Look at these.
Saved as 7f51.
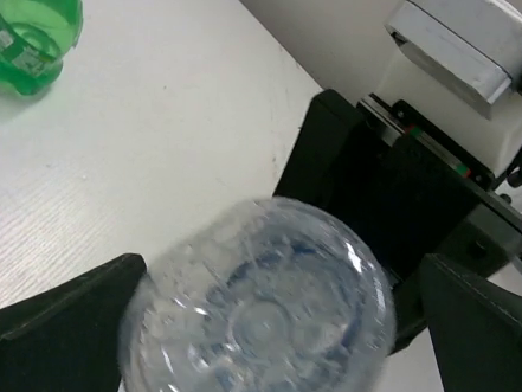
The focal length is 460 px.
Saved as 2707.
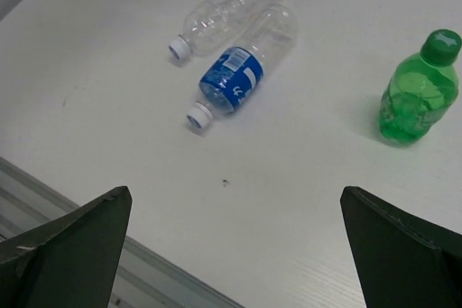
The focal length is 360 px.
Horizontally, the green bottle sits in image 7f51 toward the left.
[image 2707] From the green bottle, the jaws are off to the left as seen in the photo.
